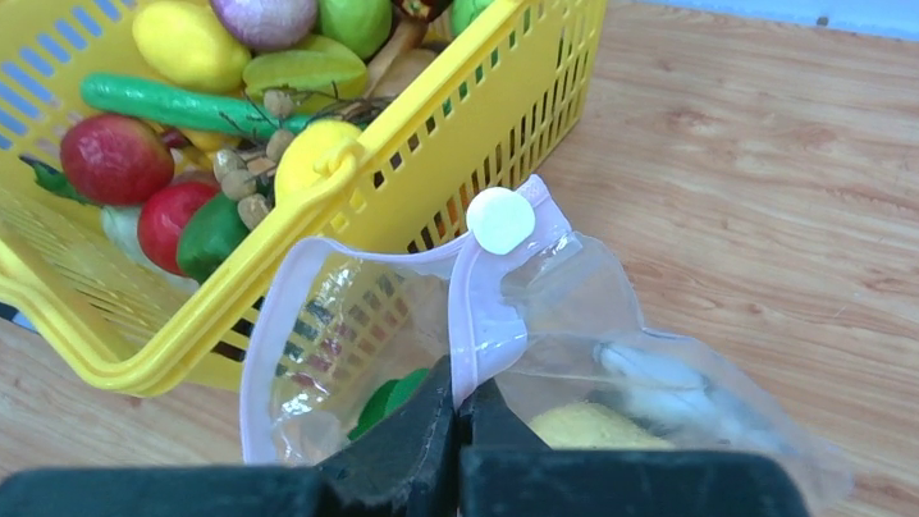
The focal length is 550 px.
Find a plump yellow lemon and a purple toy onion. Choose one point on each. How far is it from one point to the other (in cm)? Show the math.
Plump yellow lemon: pixel (296, 175), depth: about 33.7 cm
Purple toy onion: pixel (269, 24), depth: about 39.1 cm
Difference across the image: about 12.8 cm
Depth difference = 39.1 - 33.7 = 5.4 cm
Straight-line distance = sqrt(difference across the image^2 + depth difference^2) = sqrt(12.8^2 + 5.4^2) = 13.9 cm
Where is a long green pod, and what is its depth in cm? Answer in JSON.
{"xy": [133, 96], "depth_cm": 40.6}
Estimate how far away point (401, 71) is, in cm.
44.2
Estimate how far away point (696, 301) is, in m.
0.467
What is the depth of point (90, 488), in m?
0.033
